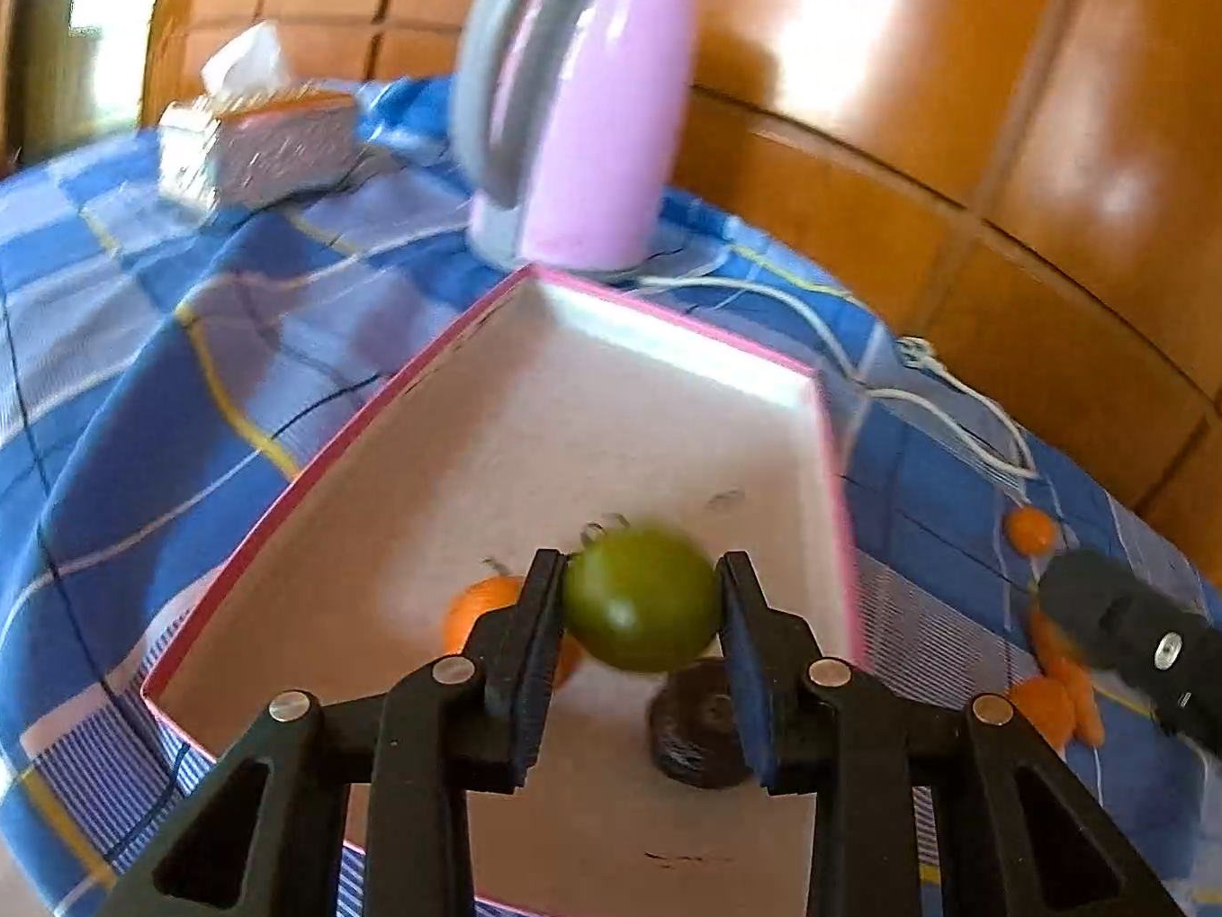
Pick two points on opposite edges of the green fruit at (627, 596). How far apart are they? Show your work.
Real size ≈ 3.1 cm
Opposite edges: (563, 596), (720, 596)
Size in pixels = 720 − 563 = 157 px
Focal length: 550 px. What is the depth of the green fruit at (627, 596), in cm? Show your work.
Distance = focal length × real size ÷ size in pixels = 550 × 3.1 ÷ 157 = 10.9 cm
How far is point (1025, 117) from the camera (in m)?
0.365
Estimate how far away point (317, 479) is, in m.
0.158
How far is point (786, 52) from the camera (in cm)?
43.0
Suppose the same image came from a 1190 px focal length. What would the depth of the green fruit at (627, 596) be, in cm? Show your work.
Distance = focal length × real size ÷ size in pixels = 1190 × 3.1 ÷ 157 = 23.5 cm
